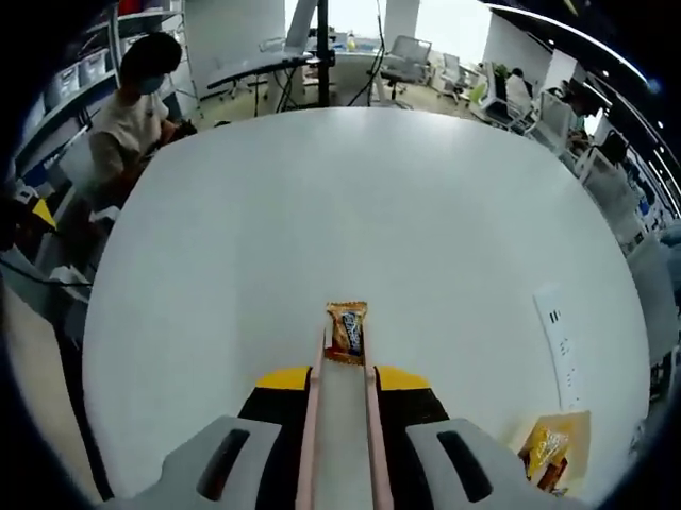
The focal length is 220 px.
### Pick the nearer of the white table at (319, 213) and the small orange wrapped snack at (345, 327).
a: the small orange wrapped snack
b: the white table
a: the small orange wrapped snack

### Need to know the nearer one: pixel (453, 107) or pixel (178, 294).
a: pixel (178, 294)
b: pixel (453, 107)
a: pixel (178, 294)

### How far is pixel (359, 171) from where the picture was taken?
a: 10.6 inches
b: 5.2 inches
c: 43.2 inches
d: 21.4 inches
a: 10.6 inches

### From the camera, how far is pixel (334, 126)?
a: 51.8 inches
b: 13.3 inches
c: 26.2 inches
b: 13.3 inches

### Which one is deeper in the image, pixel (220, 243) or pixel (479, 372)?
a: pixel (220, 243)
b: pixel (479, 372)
a: pixel (220, 243)

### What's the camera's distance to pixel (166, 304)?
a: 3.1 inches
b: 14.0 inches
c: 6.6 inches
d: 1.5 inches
c: 6.6 inches

